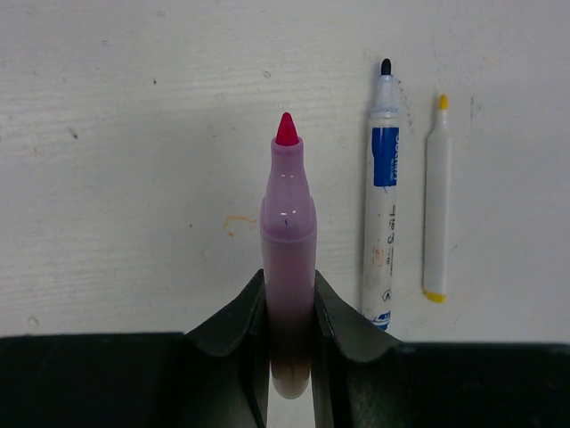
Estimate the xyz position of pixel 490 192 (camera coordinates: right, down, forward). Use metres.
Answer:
(0.113, -0.016, 0.198)

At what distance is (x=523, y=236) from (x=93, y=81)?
24.4 cm

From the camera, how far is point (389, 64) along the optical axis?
164mm

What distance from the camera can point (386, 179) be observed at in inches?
6.65

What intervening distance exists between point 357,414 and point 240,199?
129mm

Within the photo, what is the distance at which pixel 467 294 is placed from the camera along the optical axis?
0.699ft

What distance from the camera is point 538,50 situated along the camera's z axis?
0.183m

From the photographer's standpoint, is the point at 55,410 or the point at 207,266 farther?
the point at 207,266

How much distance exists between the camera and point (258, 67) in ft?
0.524

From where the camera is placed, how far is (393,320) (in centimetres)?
20.8

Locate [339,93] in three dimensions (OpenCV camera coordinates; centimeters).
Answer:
(2.3, -6.1, 16.9)

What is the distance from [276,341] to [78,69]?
0.138 meters

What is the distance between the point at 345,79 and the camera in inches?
6.62

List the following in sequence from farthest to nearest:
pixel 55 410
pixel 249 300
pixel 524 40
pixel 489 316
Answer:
pixel 489 316 → pixel 524 40 → pixel 249 300 → pixel 55 410

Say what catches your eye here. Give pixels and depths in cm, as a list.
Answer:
- uncapped lilac pen (288, 214): 8.4 cm

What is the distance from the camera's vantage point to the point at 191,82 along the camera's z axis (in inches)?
6.15

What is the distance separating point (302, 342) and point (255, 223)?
8.0cm
